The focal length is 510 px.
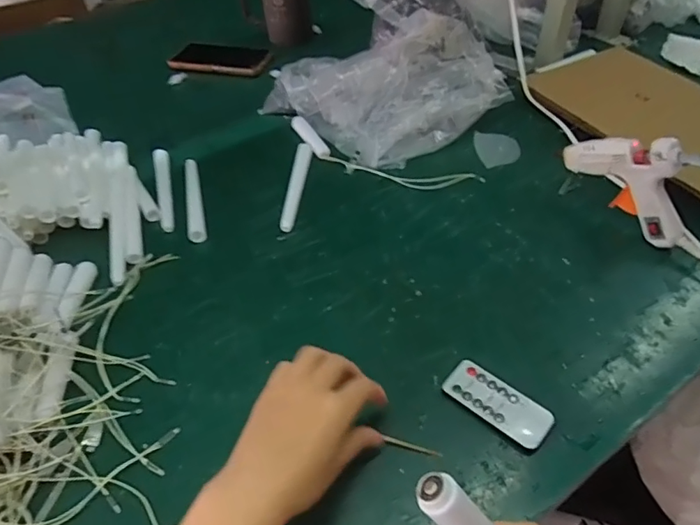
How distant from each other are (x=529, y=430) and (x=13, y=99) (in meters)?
0.781

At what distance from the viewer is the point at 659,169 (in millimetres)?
498

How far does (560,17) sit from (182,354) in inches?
28.09

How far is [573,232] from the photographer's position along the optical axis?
1.892ft

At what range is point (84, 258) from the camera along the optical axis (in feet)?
1.844

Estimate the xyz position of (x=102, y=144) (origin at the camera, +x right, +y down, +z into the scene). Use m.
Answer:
(-0.333, -0.158, 0.691)

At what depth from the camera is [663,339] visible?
1.503ft

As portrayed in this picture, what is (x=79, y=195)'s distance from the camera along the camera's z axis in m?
0.584

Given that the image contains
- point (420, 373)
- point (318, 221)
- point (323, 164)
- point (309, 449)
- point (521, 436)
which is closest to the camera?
point (309, 449)

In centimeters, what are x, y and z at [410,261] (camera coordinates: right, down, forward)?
(6.4, -0.1, 54.4)

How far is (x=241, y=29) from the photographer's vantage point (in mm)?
951

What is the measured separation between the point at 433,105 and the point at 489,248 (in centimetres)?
24.9

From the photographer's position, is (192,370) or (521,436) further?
(192,370)

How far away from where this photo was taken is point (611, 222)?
57.4cm

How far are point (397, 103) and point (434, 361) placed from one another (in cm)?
37.8

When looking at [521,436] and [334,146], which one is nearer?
[521,436]

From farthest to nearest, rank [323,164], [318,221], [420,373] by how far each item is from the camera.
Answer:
[323,164] > [318,221] > [420,373]

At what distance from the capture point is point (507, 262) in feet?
1.745

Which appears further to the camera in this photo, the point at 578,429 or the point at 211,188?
the point at 211,188

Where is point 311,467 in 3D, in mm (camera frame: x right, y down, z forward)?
(-24, 125, 313)

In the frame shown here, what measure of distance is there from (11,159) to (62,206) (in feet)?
0.411

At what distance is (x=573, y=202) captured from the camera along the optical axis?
1.986 ft

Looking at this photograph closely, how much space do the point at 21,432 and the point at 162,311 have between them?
0.154m
